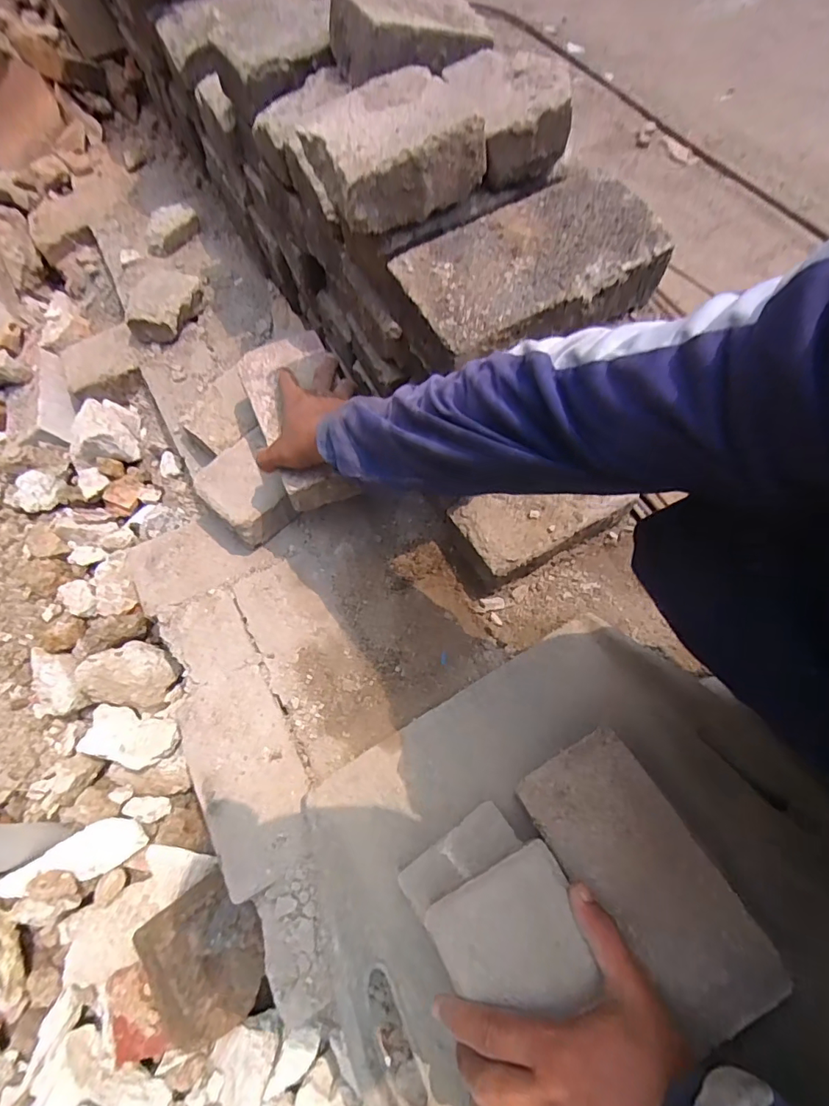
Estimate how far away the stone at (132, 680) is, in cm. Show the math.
Edges: (74, 676), (179, 676)
Physical size ≈ 13.7 cm
Size in pixels = 179 - 74 = 105 px
Focal length ≈ 510 px
Distance = focal length * physical size / size in pixels = 510 * 13.7 / 105 = 66.5 cm
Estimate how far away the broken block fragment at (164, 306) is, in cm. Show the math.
Edges: (125, 307), (201, 306)
Physical size ≈ 12.0 cm
Size in pixels = sqrt((201 - 125)^2 + (307 - 306)^2) = 76 px
Distance = focal length * physical size / size in pixels = 510 * 12.0 / 76 = 80.5 cm
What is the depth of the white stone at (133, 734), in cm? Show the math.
Edges: (92, 714), (177, 743)
Physical size ≈ 11.4 cm
Size in pixels = sqrt((177 - 92)^2 + (743 - 714)^2) = 90 px
Distance = focal length * physical size / size in pixels = 510 * 11.4 / 90 = 64.6 cm
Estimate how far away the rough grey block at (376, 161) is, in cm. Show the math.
Edges: (320, 186), (475, 109)
Physical size ≈ 13.5 cm
Size in pixels = sqrt((475 - 320)^2 + (186 - 109)^2) = 173 px
Distance = focal length * physical size / size in pixels = 510 * 13.5 / 173 = 39.8 cm
